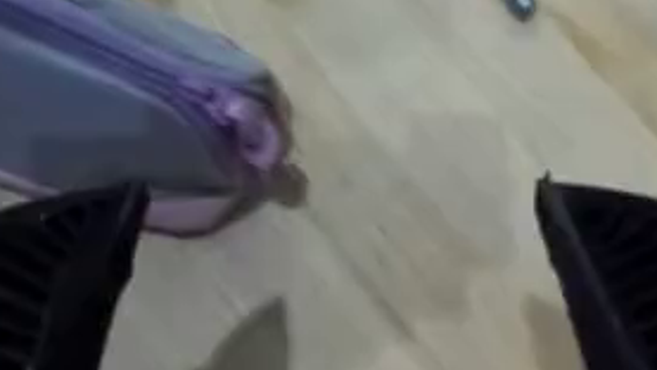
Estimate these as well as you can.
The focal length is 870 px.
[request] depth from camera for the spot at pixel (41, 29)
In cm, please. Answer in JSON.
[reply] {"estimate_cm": 29.8}
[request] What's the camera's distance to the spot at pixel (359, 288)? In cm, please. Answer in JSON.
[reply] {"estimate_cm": 35.6}
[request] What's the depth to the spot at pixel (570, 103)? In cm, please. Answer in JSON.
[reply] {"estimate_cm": 36.9}
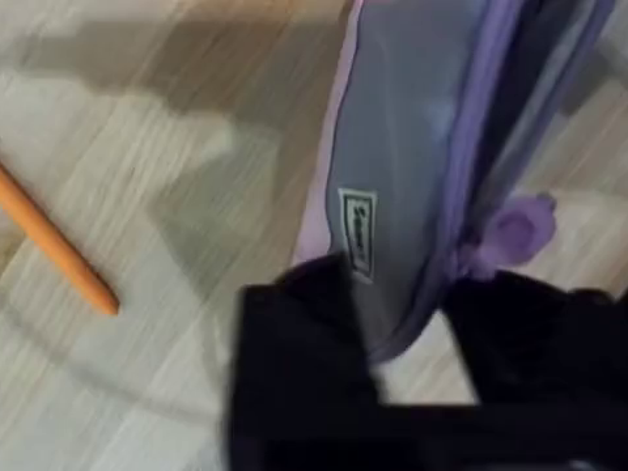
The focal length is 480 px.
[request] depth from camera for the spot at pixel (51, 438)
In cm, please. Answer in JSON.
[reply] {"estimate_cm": 24.7}
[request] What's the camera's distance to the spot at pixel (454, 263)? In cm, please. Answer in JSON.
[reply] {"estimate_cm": 17.9}
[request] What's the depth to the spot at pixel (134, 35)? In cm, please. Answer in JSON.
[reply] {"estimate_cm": 21.9}
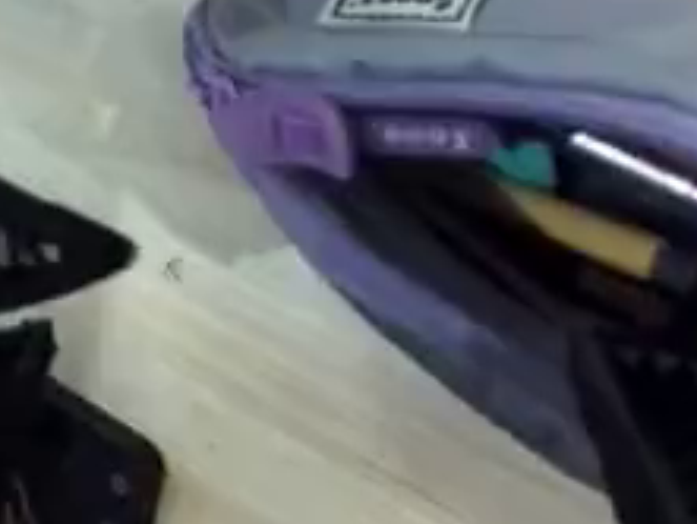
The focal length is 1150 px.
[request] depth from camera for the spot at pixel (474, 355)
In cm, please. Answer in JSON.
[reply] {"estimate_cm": 23.1}
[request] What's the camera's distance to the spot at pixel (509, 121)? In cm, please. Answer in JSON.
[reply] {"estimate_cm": 22.6}
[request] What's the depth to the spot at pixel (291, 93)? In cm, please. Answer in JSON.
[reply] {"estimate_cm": 23.0}
